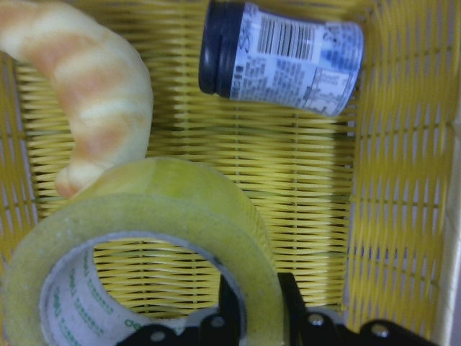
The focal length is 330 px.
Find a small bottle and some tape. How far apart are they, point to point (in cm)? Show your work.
Small bottle: pixel (281, 58), depth ≈ 15.9 cm
Tape: pixel (144, 216), depth ≈ 11.1 cm
Difference in the image plane ≈ 8.7 cm
Depth difference = 15.9 - 11.1 = 4.8 cm
Distance = √(difference in the image plane² + depth difference²) = √(8.7² + 4.8²) = 9.9 cm
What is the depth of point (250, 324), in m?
0.12
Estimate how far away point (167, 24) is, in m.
0.20
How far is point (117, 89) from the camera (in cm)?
17.0
